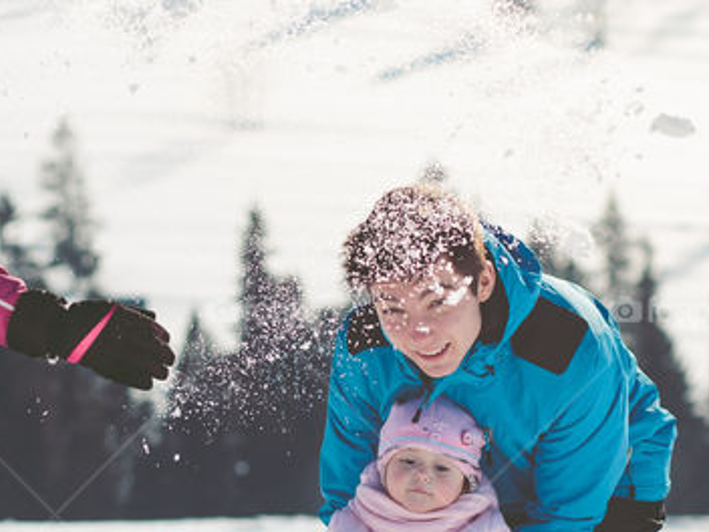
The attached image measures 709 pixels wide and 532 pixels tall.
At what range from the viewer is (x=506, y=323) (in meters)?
3.06

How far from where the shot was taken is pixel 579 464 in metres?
3.14

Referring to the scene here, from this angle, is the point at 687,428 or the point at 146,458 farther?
the point at 687,428

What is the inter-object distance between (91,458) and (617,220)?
20.1 meters

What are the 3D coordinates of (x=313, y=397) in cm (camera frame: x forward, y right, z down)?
(363, -8, 27)

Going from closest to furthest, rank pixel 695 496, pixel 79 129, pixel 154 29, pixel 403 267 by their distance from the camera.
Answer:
pixel 403 267 < pixel 154 29 < pixel 79 129 < pixel 695 496

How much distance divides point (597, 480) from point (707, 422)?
40.8 metres

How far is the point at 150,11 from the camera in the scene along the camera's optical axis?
383cm

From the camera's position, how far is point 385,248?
3001 mm

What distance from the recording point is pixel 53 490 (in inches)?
1244

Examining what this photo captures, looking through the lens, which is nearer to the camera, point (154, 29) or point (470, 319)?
point (470, 319)

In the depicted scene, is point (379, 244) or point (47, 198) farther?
point (47, 198)

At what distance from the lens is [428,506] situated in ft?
9.93

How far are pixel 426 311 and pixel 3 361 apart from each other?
88.9ft

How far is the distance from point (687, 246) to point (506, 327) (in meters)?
56.8

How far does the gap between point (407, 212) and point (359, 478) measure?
54 cm

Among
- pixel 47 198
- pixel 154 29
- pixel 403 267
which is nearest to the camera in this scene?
pixel 403 267

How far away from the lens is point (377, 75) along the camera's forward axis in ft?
13.5

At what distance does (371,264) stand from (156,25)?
1.09 meters

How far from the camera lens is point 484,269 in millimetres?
3057

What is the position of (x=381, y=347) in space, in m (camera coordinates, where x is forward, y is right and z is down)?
(3.22, 0.05, 0.15)

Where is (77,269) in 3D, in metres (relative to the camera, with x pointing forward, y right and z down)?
(7.87, -1.24, 0.01)

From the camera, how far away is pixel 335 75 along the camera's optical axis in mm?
4043
